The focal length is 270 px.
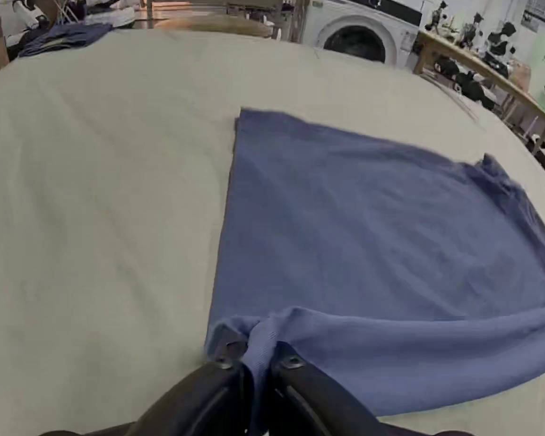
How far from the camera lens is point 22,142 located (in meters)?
0.262

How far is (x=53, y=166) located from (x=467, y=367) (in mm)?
474

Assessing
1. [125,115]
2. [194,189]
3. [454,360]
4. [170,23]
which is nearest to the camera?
[454,360]

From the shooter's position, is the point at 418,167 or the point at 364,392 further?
the point at 418,167

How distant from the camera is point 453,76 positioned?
3831 millimetres

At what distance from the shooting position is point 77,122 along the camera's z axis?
0.308 m

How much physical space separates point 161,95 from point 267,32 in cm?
135.1

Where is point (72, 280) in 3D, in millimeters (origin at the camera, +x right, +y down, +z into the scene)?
(-165, 51, 178)

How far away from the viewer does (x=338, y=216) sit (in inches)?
10.95

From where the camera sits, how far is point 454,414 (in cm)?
16.1

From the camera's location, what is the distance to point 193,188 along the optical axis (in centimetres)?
26.8

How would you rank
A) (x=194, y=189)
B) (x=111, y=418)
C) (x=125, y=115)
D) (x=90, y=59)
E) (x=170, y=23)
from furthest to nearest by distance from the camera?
(x=170, y=23), (x=90, y=59), (x=125, y=115), (x=194, y=189), (x=111, y=418)

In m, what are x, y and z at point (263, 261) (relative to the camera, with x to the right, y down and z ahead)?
(-0.007, 0.037, 0.229)

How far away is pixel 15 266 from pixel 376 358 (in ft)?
1.023

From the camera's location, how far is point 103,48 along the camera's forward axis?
0.535m

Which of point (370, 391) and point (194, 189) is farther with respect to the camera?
point (194, 189)

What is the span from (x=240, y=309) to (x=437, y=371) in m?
0.167

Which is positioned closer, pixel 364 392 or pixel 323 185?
pixel 364 392

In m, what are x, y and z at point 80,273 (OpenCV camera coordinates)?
(-0.160, 0.046, 0.184)

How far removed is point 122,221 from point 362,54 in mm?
1497

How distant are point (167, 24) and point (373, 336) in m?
1.904

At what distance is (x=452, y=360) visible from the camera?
16.9cm

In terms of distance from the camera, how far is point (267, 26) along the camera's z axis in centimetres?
147.5
